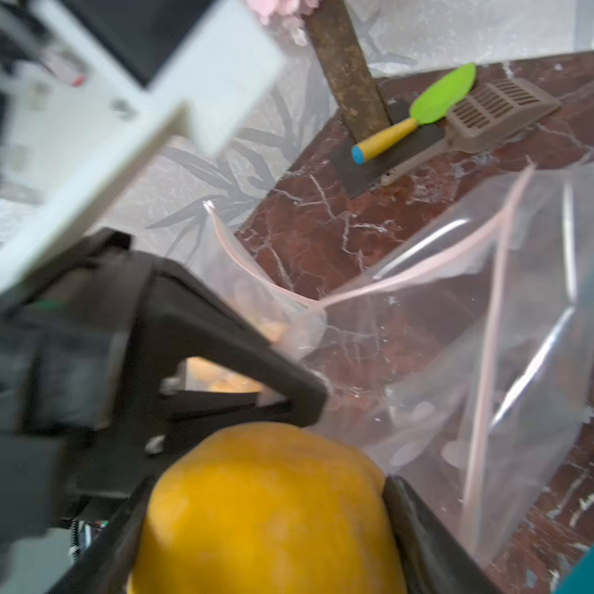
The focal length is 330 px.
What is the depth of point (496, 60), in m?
0.477
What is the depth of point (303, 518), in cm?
7.0
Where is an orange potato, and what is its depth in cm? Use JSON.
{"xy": [265, 510], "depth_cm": 7.0}
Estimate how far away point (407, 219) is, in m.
0.413
